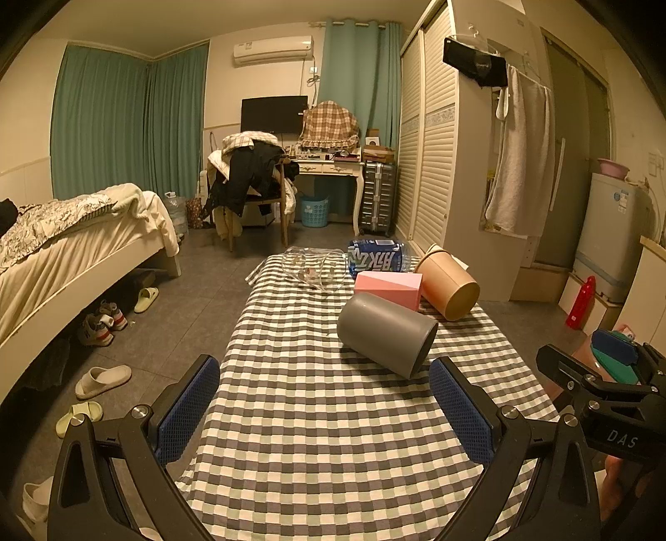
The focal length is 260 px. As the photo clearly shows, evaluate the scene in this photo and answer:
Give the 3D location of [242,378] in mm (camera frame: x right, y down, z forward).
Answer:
(-88, 102, 256)

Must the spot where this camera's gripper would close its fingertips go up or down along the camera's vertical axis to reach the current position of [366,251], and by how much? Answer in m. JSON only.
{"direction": "up", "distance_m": 0.092}

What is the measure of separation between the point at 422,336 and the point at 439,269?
6.22 inches

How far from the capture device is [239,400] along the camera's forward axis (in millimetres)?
230

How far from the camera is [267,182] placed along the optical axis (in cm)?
151.1

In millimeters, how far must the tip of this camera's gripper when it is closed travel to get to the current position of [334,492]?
130

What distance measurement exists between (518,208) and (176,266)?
6.941 feet

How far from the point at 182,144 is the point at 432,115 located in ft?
9.368

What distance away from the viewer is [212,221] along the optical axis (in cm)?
245.9

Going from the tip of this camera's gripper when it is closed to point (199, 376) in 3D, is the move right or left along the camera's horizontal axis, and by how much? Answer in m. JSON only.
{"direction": "left", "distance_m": 0.049}

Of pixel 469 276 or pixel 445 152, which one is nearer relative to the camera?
pixel 469 276

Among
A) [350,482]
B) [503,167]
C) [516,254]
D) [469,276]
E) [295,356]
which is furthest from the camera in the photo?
[516,254]

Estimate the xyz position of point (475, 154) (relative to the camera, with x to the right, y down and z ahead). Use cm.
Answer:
(78.0, -66.9, 102.4)

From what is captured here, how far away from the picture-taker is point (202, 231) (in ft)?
7.971

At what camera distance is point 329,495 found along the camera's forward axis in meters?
0.150

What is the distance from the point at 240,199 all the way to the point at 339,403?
1590mm

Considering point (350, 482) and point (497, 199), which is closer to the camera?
point (350, 482)

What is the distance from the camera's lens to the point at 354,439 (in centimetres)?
19.9

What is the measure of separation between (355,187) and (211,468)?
2.586 meters

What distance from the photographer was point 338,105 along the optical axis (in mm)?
2188

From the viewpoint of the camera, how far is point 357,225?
2408 millimetres

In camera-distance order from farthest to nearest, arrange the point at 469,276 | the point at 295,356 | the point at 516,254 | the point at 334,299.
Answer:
the point at 516,254
the point at 334,299
the point at 469,276
the point at 295,356

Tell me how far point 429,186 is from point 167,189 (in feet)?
10.252

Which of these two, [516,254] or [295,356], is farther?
[516,254]

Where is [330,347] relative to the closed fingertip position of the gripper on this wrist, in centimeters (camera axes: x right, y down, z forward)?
(0.8, 4.2, 17.9)

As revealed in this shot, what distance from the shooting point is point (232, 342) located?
12.06 inches

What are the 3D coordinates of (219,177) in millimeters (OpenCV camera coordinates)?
(-742, -767, 1606)
